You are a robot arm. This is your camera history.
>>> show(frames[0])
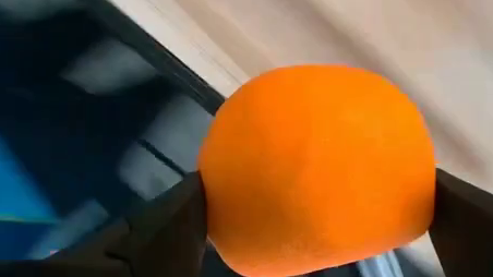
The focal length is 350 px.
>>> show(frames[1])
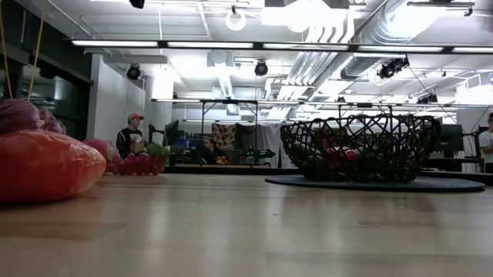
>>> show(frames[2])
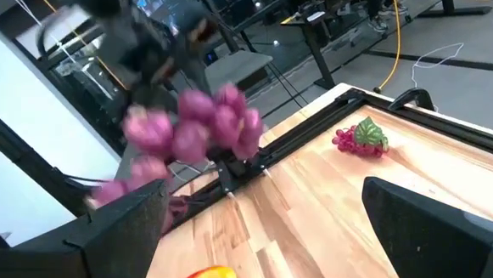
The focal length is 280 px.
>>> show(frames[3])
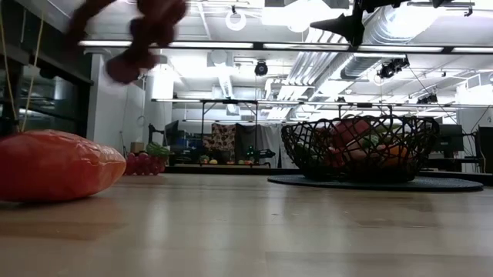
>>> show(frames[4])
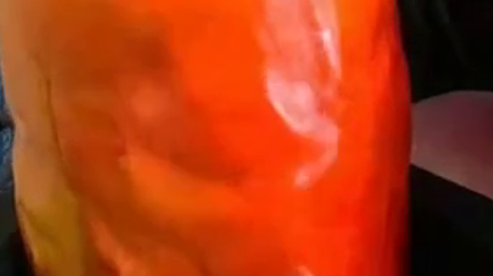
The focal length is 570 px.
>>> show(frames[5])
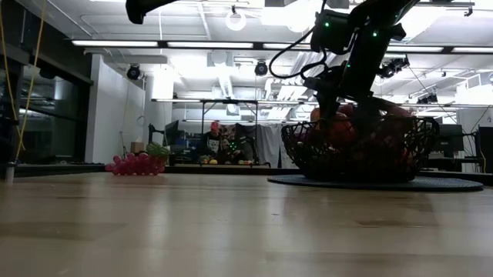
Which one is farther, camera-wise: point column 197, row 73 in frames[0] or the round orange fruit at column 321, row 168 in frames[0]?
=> point column 197, row 73 in frames[0]
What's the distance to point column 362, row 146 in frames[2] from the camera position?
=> 53cm
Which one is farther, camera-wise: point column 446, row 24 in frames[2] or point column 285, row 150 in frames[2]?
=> point column 446, row 24 in frames[2]
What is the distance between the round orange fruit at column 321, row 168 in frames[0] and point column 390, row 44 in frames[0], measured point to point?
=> 11cm
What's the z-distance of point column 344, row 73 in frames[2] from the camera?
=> 304cm
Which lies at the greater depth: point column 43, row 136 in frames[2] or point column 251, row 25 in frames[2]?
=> point column 251, row 25 in frames[2]
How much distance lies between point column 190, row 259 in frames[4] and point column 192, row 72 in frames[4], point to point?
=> 2cm
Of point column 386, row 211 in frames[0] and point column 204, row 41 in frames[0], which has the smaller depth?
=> point column 386, row 211 in frames[0]
